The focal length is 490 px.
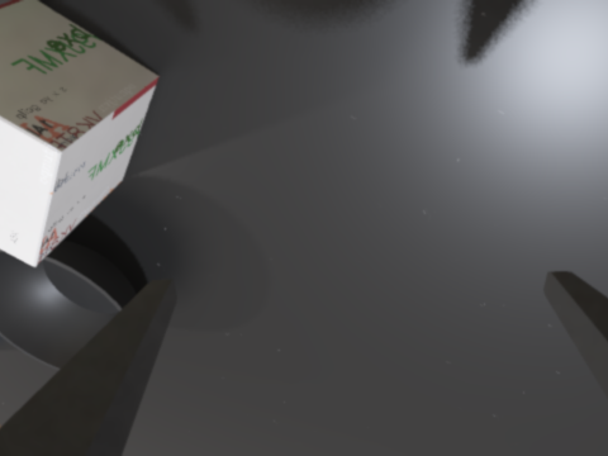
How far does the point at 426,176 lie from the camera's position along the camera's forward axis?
0.748ft

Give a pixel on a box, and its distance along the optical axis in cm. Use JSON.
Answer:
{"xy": [19, 124], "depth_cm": 17.2}

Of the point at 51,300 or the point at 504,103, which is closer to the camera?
the point at 504,103

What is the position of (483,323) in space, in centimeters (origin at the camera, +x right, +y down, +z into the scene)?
(10.2, 5.4, 27.6)

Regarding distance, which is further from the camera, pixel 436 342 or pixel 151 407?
pixel 151 407

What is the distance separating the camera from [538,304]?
257 millimetres

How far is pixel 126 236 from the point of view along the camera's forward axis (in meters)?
0.304

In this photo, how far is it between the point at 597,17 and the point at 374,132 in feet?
0.305

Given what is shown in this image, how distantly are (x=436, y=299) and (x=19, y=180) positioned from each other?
20.9 centimetres

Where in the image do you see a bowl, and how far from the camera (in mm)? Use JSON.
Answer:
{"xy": [47, 298], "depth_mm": 349}

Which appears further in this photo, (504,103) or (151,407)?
(151,407)

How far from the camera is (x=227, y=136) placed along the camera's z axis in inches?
9.50

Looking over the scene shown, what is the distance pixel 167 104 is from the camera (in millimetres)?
239

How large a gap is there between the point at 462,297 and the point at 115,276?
20.1cm

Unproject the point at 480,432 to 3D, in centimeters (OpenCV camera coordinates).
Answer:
(12.3, 14.2, 33.8)

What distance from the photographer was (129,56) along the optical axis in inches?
8.98

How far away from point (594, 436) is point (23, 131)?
35.8 cm

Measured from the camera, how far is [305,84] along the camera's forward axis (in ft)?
0.705

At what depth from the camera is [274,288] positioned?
0.984 ft
